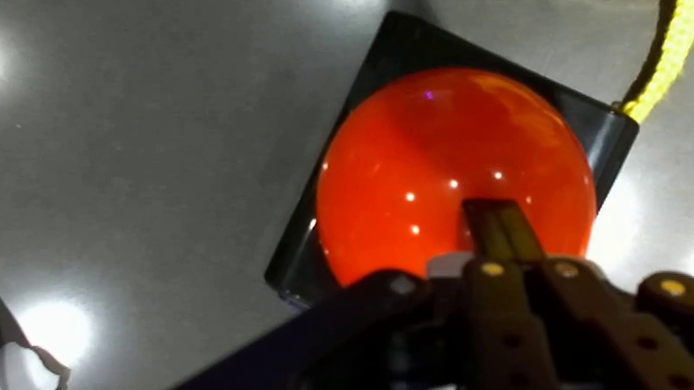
[INFO] depth of the shiny red dome button near (423,158): 182 millimetres
[INFO] line length the shiny red dome button near (423,158) to point (63,202): 202 millimetres
[INFO] viewer distance to point (63,202): 311 millimetres
[INFO] camera range to point (272,366): 98 millimetres
